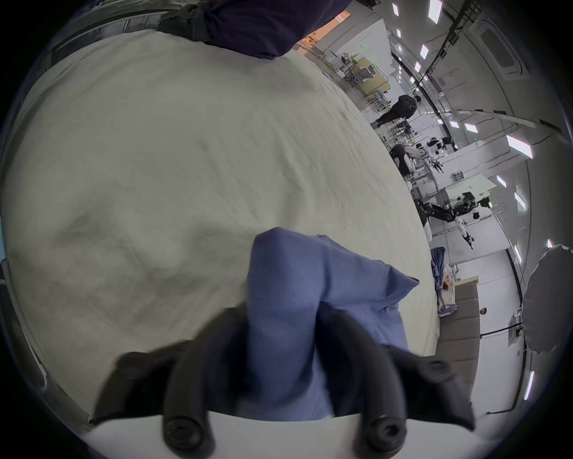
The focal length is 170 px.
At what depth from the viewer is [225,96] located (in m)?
0.175

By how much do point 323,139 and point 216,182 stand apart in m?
0.246

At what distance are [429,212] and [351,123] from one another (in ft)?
8.250

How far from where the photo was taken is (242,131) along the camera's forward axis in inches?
6.91

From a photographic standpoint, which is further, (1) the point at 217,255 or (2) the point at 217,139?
(2) the point at 217,139

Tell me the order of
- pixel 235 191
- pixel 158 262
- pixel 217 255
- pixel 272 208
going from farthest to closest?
pixel 272 208 > pixel 235 191 > pixel 217 255 > pixel 158 262

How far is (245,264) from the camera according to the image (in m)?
0.134

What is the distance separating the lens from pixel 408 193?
0.762 m

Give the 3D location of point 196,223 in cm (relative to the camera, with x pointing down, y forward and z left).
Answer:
(-0.5, 11.8, 6.9)

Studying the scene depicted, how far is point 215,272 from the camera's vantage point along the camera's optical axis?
4.60 inches

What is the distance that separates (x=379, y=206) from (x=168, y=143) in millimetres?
418

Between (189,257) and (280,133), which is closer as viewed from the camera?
(189,257)

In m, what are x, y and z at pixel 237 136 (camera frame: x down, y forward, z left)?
(-0.107, 0.169, 0.056)

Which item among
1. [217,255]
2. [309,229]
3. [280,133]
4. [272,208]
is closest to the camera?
[217,255]

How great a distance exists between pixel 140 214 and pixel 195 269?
5.9 cm

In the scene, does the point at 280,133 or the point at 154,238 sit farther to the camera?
the point at 280,133

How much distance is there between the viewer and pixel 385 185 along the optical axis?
46.7cm

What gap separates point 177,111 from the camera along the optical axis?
5.06 inches

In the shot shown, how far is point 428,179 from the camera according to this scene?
300.8cm

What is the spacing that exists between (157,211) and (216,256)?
57 mm

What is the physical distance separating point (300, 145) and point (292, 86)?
231 mm

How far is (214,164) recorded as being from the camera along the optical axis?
14.2cm

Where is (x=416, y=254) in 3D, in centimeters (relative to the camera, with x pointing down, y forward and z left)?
(9.2, 52.2, -49.4)
